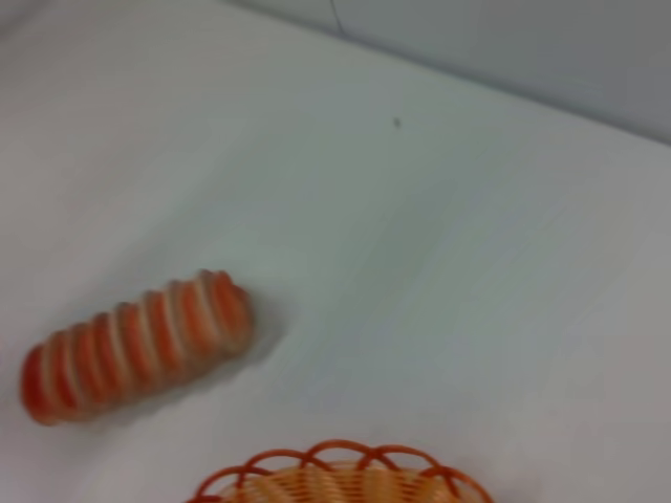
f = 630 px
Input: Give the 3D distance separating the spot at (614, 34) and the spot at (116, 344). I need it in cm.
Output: 33.7 cm
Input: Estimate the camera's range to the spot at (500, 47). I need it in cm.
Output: 43.4 cm
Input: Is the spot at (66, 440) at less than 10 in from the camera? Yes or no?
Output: no
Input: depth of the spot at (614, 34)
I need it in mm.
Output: 363 mm
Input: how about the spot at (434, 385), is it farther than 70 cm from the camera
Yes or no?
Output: no
